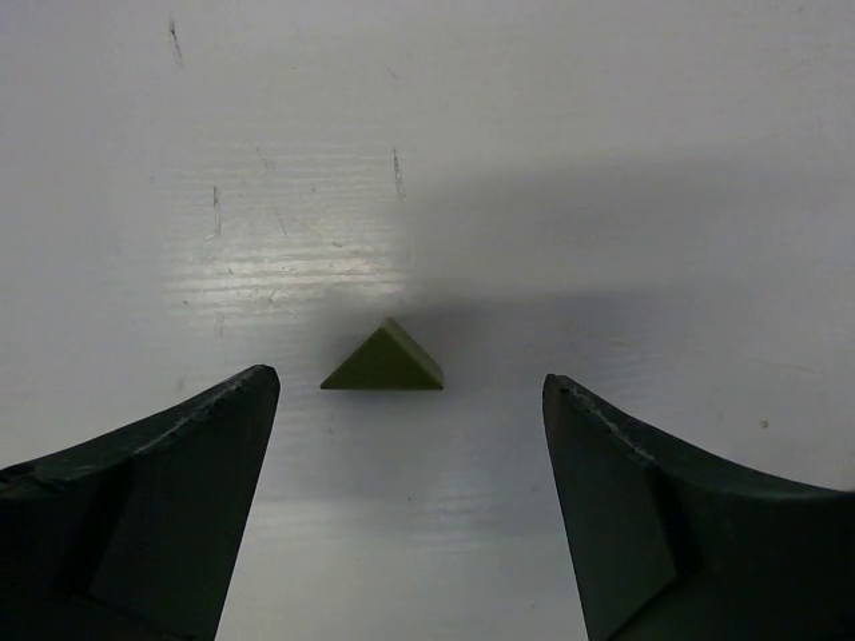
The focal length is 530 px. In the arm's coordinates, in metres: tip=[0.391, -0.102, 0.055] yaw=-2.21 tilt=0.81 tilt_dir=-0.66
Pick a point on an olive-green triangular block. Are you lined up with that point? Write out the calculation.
Olive-green triangular block: pixel (390, 361)
Going straight down, the gripper lands at: (407, 377)
Gap right in the picture ~ -0.005 m
Gap up in the picture ~ 0.005 m
Picture right, in the arm's axes = (cos(yaw), sin(yaw)) = (cos(-2.21), sin(-2.21)) = (-0.597, -0.803)
Picture up, in the arm's axes = (-sin(yaw), cos(yaw)) = (0.803, -0.597)
Move = gap right * picture right + gap up * picture up = -0.005 * (-0.597, -0.803) + 0.005 * (0.803, -0.597) = (0.007, 0.001) m
New position = tip + move = (0.391, -0.102) + (0.007, 0.001) = (0.398, -0.101) m
Distance to move = sqrt(0.007**2 + 0.001**2) = 0.007 m
Lined up (within 0.02 m)? 0.007 < 0.02, so yes
